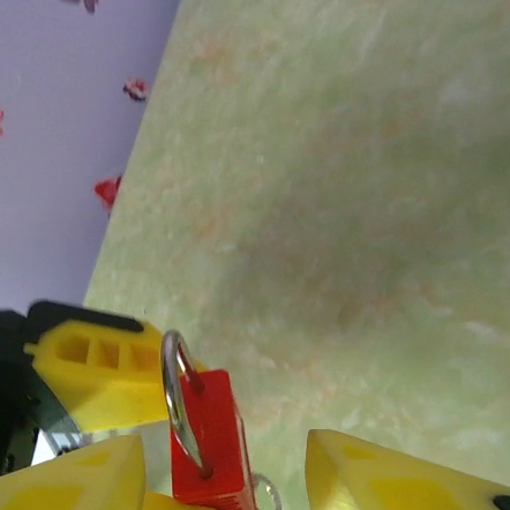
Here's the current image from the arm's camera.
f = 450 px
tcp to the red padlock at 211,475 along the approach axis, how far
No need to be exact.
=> 2 cm from the fingertips.
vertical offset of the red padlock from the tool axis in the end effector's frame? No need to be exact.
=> Nudge it 3 cm down.
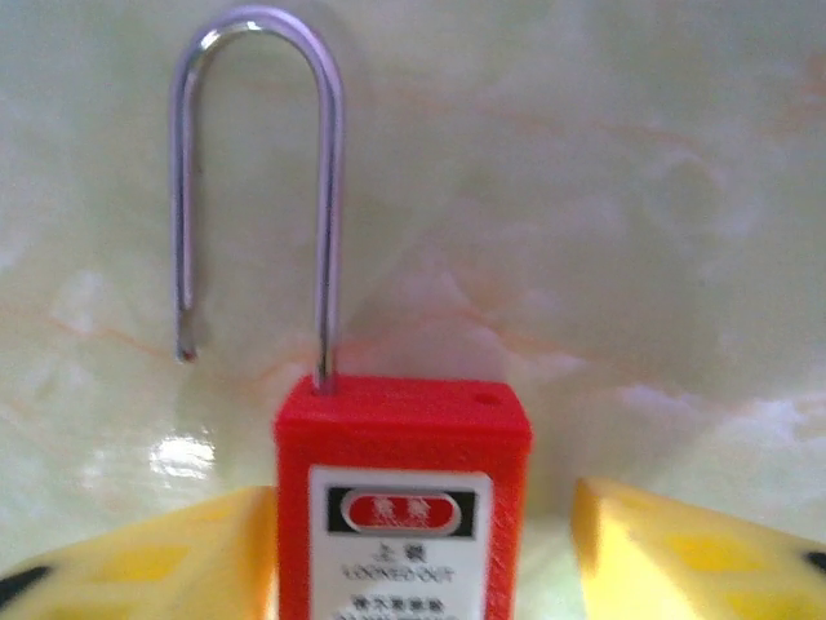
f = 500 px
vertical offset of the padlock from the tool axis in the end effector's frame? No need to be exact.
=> Nudge it 2 cm up.
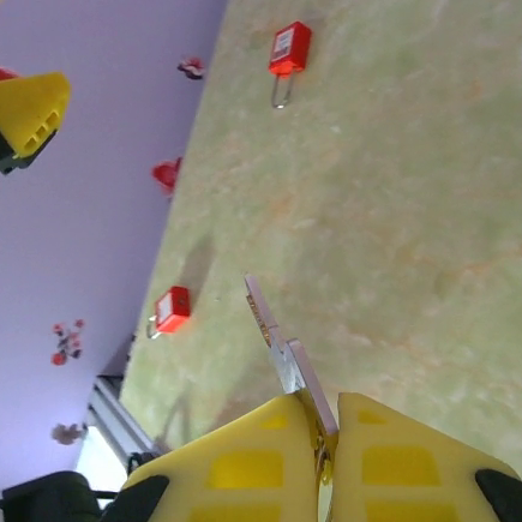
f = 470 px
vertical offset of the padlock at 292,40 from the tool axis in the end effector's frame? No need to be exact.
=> Nudge it 6 cm up.
